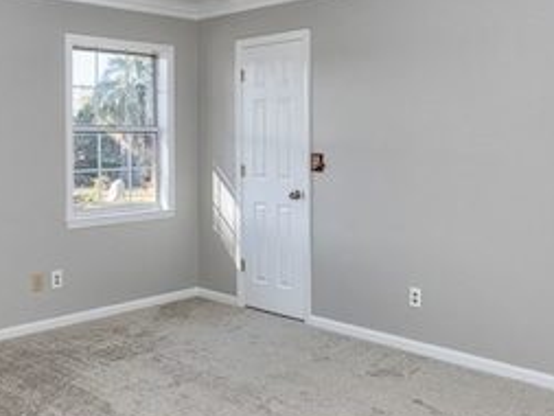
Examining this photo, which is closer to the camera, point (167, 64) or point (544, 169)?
point (544, 169)

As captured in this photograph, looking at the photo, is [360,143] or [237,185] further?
[237,185]

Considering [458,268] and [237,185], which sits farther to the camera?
[237,185]

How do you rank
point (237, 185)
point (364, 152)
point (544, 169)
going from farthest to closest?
point (237, 185) → point (364, 152) → point (544, 169)

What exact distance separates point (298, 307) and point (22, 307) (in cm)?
192

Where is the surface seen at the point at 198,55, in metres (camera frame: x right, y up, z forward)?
(-0.65, 1.23, 5.86)

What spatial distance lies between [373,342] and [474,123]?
1534 millimetres

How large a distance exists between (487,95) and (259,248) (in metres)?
2.10

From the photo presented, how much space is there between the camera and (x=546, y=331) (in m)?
3.99

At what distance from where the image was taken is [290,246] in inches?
207

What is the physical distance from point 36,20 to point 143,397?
264 cm

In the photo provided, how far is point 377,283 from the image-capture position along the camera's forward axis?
15.6ft

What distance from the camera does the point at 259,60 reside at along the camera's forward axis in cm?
538

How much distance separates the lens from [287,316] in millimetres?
5333

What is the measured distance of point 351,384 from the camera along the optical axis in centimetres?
397

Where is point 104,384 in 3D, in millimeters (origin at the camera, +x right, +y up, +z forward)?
(-936, -949, 3873)

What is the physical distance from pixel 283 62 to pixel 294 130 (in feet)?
1.63

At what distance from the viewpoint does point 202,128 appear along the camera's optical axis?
5.84m

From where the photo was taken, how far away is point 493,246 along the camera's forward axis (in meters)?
4.18

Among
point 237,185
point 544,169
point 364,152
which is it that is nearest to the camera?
point 544,169

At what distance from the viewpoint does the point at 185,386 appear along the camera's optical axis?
12.7ft

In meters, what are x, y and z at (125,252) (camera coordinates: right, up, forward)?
(-1.15, -0.34, 5.43)

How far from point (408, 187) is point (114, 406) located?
7.16 ft
